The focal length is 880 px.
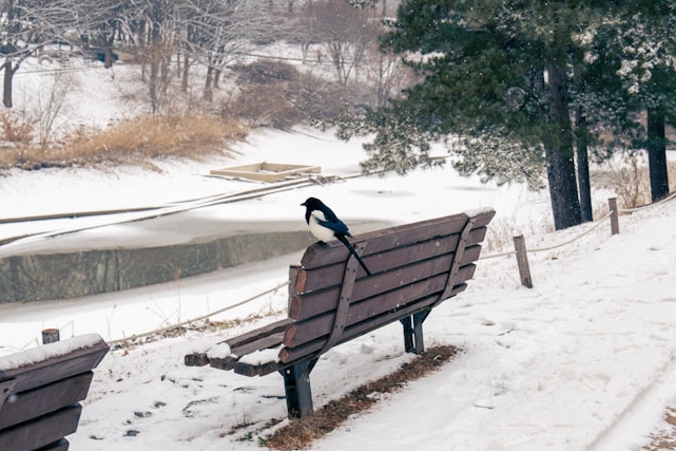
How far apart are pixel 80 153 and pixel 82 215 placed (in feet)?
20.8

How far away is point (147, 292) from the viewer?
14.9m

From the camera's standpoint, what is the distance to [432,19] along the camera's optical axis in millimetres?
16083

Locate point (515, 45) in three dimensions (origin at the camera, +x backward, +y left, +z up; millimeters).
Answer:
(-15909, -3157, 3191)

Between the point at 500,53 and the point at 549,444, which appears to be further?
the point at 500,53

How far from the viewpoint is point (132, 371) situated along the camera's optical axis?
8.05 metres

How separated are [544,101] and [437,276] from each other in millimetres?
10376

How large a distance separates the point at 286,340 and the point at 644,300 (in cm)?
485

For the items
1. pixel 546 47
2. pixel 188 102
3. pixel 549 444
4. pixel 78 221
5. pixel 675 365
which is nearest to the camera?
pixel 549 444

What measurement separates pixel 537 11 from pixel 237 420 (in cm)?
1071

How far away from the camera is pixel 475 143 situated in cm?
1599

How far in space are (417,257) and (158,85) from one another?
37.1 metres

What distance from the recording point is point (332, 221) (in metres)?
5.10

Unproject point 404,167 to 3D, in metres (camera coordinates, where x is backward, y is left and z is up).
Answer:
(-16.96, -1.27, 1.11)

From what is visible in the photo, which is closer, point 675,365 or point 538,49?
point 675,365

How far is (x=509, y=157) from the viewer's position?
15323mm

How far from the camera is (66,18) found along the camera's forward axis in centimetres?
4102

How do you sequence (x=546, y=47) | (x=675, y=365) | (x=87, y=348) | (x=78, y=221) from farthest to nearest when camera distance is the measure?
(x=78, y=221), (x=546, y=47), (x=675, y=365), (x=87, y=348)

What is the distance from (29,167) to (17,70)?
15099mm

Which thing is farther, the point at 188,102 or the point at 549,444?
the point at 188,102

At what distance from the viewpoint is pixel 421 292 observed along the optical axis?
6.33m

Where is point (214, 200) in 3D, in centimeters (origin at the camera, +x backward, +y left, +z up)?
(-2608, 365, 74)

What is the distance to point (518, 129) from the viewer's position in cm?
1529
